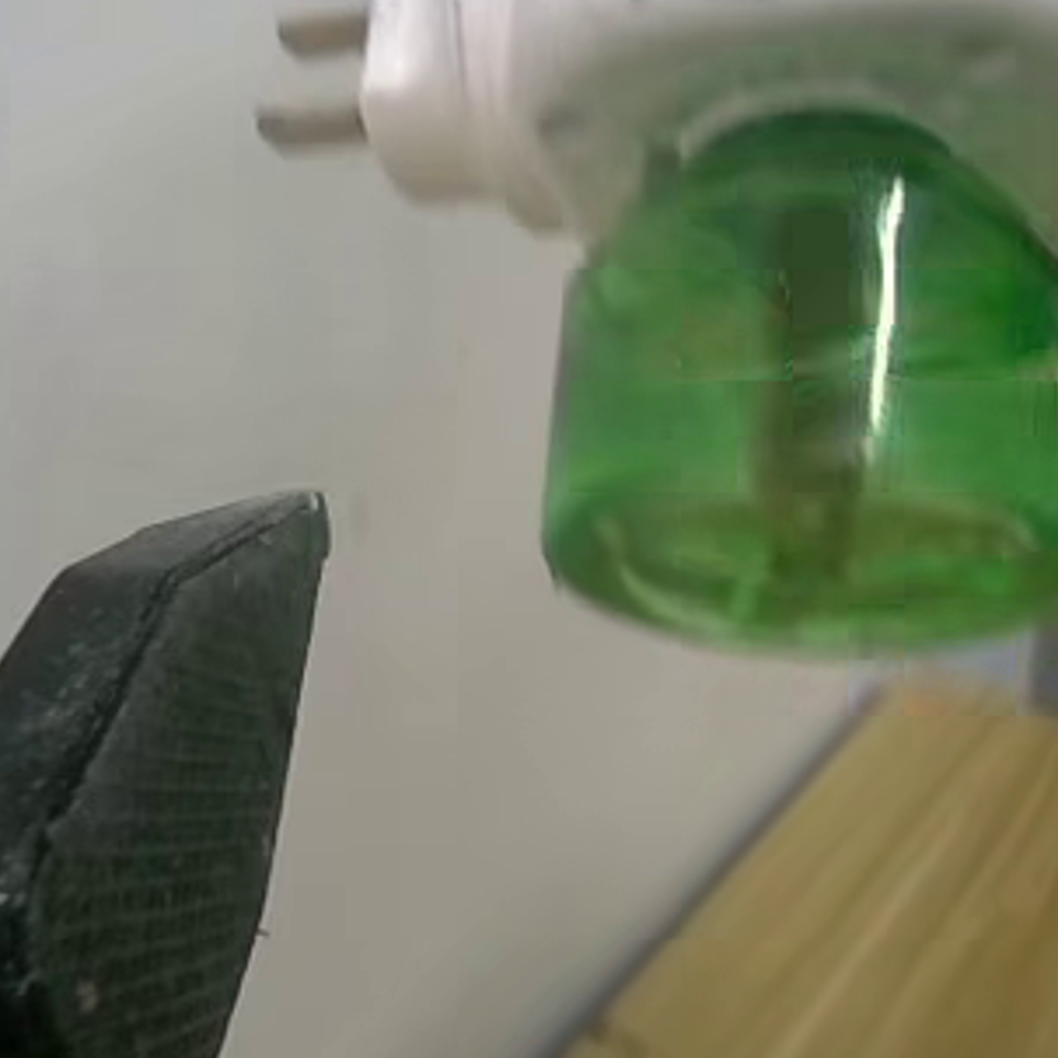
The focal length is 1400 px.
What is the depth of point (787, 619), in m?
0.105
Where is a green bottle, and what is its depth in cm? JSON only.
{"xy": [815, 375], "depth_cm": 9.0}
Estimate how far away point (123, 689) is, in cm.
6.9
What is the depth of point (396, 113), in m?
0.109
